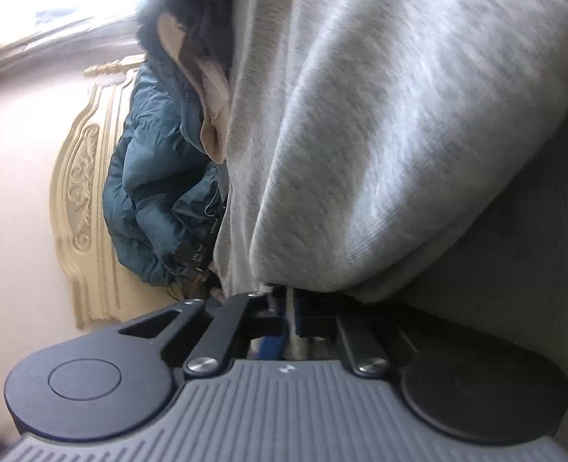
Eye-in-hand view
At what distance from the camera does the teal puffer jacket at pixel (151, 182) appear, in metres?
Looks like 0.829 meters.

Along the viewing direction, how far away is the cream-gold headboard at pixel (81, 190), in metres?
Around 1.181 meters.

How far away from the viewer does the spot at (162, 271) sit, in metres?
Roughly 0.937 meters.

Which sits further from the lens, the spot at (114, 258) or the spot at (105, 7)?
Probably the spot at (105, 7).

